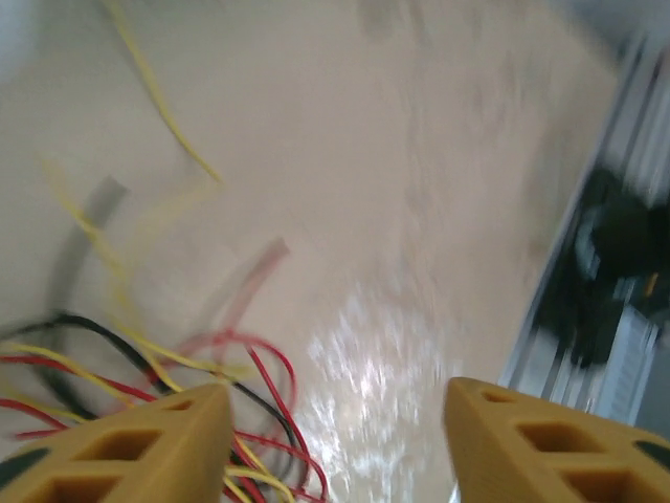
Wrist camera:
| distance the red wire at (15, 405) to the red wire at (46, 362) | 2.2 centimeters |
